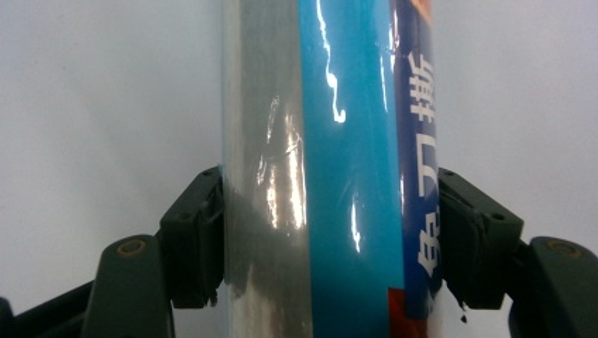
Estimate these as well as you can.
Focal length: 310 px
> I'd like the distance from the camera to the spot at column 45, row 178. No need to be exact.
12 centimeters.
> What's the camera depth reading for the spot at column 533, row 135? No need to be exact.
13 centimeters.
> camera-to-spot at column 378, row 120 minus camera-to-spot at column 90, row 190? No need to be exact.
-6 centimeters.
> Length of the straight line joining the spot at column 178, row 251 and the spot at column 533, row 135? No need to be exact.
14 centimeters.
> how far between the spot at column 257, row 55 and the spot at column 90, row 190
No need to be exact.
10 centimeters.
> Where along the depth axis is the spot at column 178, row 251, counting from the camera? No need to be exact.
7 centimeters.
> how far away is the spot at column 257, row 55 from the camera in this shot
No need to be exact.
7 centimeters.
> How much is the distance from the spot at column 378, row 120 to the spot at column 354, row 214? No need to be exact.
2 centimeters.
